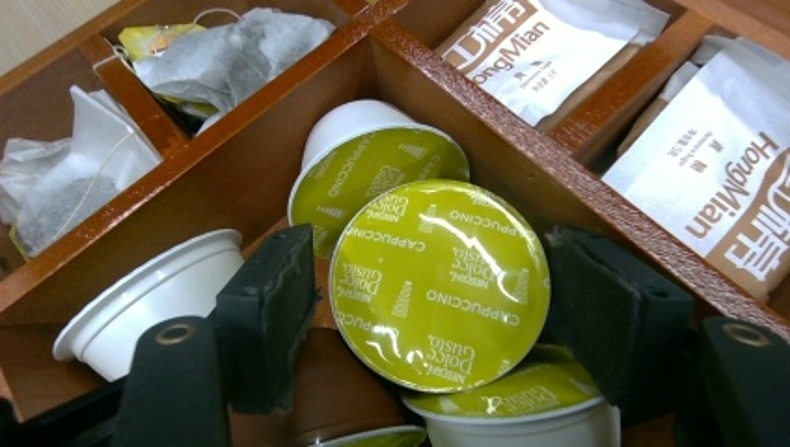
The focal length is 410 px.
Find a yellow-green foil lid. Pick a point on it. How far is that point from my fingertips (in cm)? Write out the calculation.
Where the fingertips would meet: at (425, 254), depth ~ 11.2 cm
Yellow-green foil lid: at (440, 269), depth ~ 9.7 cm
Ahead = object depth - fingertip depth = 9.7 - 11.2 = -1.5 cm
Right of the fingertips ~ 0.2 cm
Down from the fingertips ~ 0.2 cm
Total distance = sqrt(ahead**2 + right**2 + down**2) = sqrt((-1.5)**2 + 0.2**2 + 0.2**2) = 1.5 cm
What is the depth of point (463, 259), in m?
0.097
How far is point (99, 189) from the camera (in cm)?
12.0
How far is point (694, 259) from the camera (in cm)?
8.3
